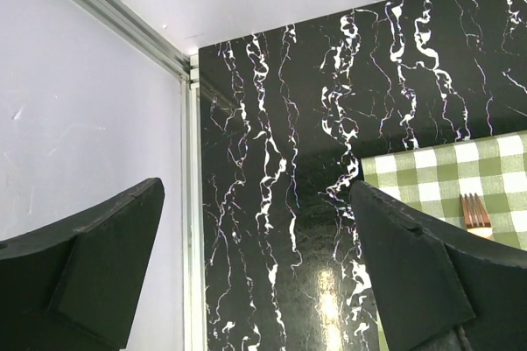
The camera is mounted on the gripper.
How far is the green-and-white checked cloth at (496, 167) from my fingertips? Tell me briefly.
The separation between the fingertips and the green-and-white checked cloth at (496, 167) measures 41.3 cm.
